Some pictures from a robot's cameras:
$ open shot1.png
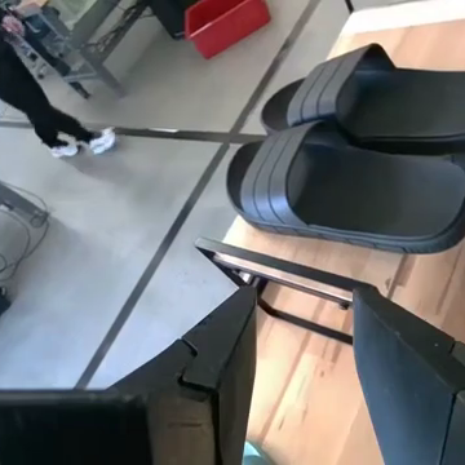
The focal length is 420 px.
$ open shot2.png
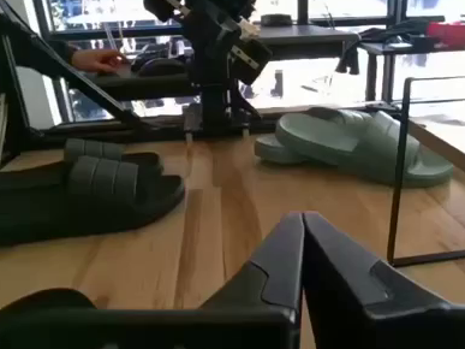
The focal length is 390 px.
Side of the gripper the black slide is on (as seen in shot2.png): left
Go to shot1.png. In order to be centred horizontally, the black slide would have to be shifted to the left.
